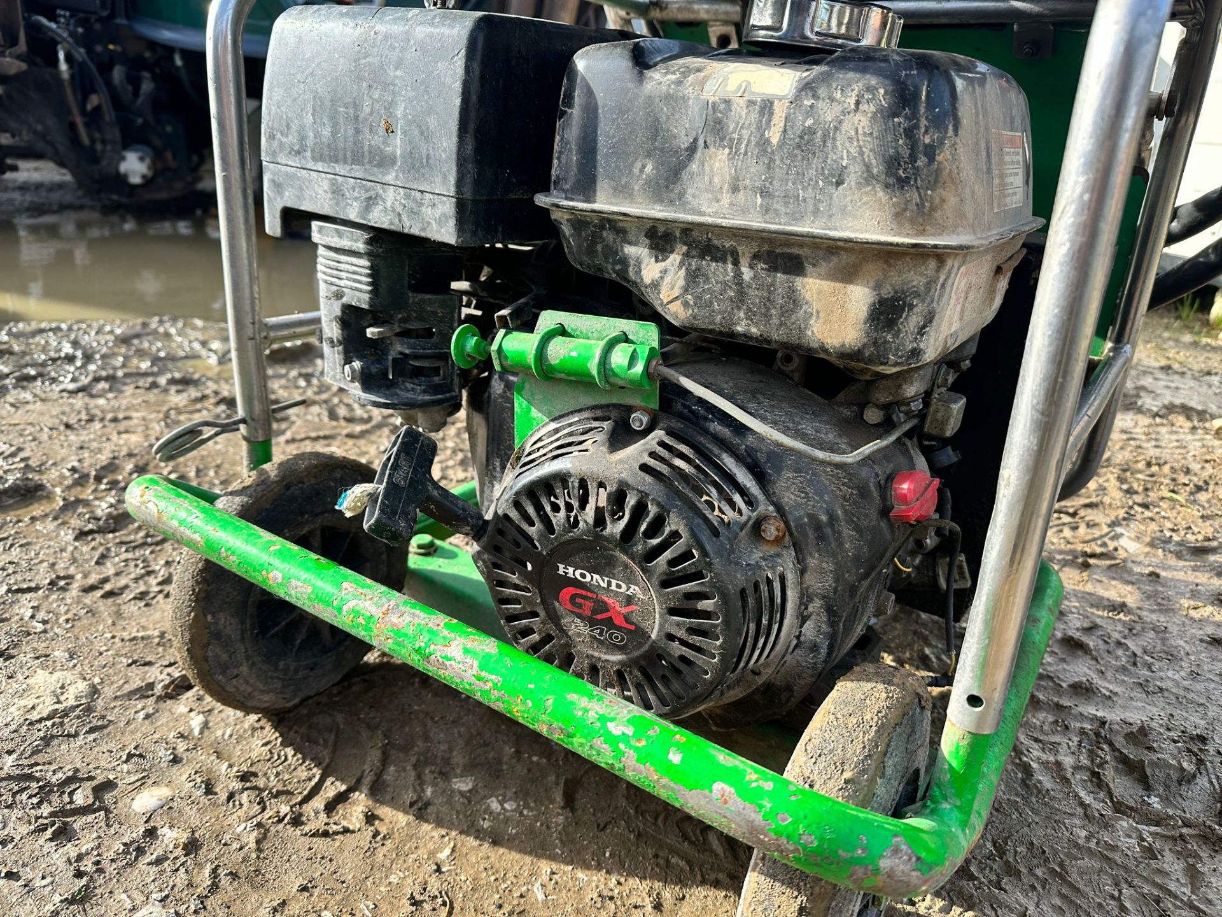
pixel (449, 658) camera range	84.6 centimeters
Euclidean distance the black plastic air filter cover at (415, 119) to pixel (639, 487)	28.1 centimeters
the black plastic air filter cover at (415, 119) range from camera	90.2 centimeters
range to pixel (778, 148)	79.7 centimeters
pixel (645, 556) range from camera	85.9 centimeters
pixel (639, 487) depth value	84.7 centimeters
spatial distance pixel (449, 658) to pixel (645, 556)	13.4 centimeters
